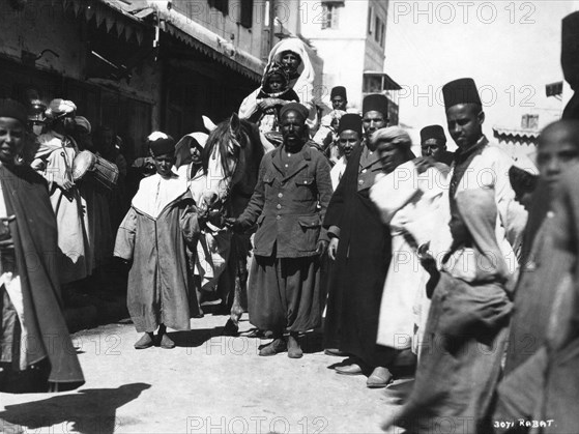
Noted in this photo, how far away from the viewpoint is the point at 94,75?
9.81 metres

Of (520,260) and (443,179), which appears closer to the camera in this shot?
(520,260)

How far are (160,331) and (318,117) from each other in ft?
12.2

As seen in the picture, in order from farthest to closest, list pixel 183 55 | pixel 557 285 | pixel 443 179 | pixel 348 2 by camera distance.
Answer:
pixel 348 2 → pixel 183 55 → pixel 443 179 → pixel 557 285

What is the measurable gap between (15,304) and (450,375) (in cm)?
233

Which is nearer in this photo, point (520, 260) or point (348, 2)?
point (520, 260)

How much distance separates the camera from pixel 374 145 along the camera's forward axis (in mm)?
5267

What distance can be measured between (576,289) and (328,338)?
3794 mm

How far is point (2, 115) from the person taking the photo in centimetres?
397

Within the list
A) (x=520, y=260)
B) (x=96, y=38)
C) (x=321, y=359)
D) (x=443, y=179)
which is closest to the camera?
(x=520, y=260)

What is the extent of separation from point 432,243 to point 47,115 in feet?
15.0

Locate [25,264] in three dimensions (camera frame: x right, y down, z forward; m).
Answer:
(-1.44, 0.26, 3.93)

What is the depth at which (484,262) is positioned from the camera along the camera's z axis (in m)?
3.50

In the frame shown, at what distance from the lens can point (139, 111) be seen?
11745 millimetres

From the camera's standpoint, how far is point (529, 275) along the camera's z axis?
2.86m

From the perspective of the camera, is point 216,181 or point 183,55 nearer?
point 216,181

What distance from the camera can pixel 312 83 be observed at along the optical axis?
870 cm

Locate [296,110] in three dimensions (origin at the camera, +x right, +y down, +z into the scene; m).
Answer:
(0.06, -0.95, 6.41)

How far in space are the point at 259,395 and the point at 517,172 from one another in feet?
7.99

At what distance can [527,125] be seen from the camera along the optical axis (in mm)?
36682

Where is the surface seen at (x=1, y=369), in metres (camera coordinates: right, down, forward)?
(-1.53, 0.81, 3.85)

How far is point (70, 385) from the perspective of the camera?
4064 mm

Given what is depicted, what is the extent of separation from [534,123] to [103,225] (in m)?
31.9
